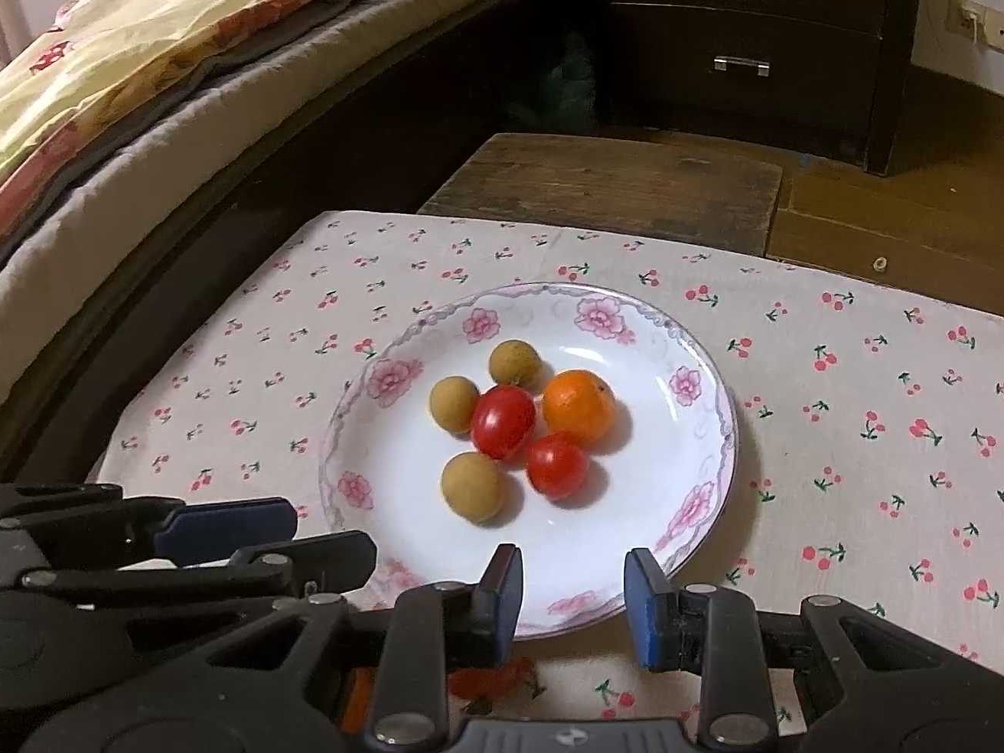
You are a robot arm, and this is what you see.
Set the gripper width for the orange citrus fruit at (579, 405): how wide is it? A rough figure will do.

4 cm.

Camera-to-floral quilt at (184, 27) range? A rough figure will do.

32 cm.

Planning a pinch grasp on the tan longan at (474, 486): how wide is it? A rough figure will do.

3 cm.

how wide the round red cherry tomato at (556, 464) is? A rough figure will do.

3 cm.

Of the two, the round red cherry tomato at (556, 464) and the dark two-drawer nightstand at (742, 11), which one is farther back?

The dark two-drawer nightstand.

